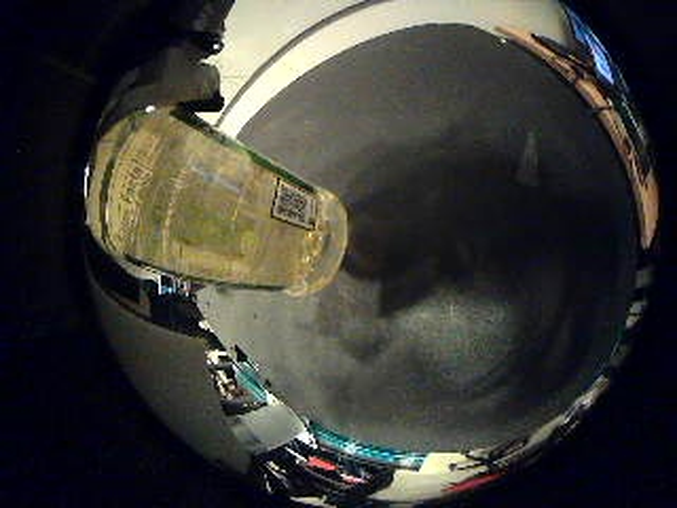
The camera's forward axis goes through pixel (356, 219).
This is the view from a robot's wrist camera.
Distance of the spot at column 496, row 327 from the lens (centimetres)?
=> Close to 7 centimetres.
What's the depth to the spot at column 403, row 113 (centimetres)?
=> Estimated at 18 centimetres.
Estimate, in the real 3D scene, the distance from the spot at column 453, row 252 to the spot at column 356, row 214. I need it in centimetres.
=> About 9 centimetres apart.
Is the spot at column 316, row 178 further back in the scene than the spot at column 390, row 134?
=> Yep.
